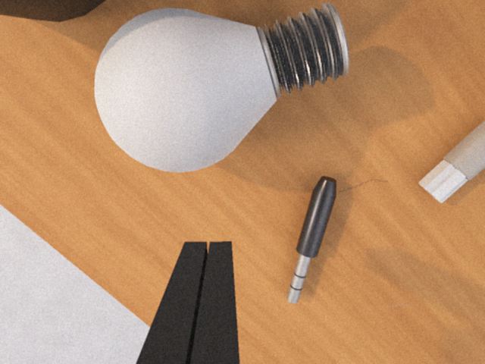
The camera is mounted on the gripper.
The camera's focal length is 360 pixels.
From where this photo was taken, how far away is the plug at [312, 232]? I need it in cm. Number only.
17.0
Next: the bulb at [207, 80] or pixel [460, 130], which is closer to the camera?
bulb at [207, 80]
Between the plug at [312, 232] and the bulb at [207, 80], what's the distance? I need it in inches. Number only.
3.7
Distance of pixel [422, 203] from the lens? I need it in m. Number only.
0.175
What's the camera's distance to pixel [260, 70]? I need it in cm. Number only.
11.5
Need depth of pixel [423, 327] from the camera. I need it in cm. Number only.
19.9
